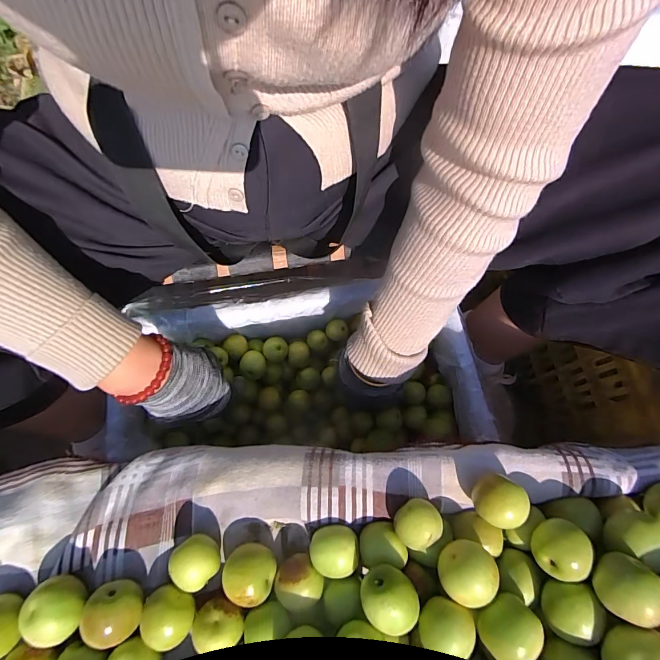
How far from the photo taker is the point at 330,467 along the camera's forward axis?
0.280 m

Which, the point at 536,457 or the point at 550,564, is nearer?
the point at 550,564

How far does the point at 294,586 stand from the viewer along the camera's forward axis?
0.249 meters

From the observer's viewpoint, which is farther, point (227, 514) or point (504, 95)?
point (227, 514)

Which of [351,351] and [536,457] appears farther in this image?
[351,351]

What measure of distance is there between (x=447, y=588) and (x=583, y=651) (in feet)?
0.260

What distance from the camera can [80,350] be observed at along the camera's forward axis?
27.9cm

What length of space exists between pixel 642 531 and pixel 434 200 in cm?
24.4

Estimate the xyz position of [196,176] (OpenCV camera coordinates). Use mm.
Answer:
(-96, -110, 281)

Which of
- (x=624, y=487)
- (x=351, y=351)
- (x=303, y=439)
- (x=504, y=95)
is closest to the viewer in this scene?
(x=504, y=95)

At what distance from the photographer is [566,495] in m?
0.272

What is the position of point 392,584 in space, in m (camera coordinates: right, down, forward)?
(0.037, 0.149, 0.229)

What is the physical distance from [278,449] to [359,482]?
0.222 feet

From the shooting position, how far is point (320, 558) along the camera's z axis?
25.4 centimetres

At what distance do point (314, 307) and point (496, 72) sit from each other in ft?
1.082

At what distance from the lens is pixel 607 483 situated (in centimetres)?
27.0

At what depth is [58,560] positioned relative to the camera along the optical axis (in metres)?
0.271

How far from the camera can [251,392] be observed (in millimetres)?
518

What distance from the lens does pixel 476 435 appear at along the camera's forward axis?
440 millimetres

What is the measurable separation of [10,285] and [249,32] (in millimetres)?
214

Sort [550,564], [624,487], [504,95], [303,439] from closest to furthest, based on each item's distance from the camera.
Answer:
[504,95], [550,564], [624,487], [303,439]

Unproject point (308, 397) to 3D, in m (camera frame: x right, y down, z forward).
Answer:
(-0.029, 0.091, 0.530)

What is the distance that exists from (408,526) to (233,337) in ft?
1.128
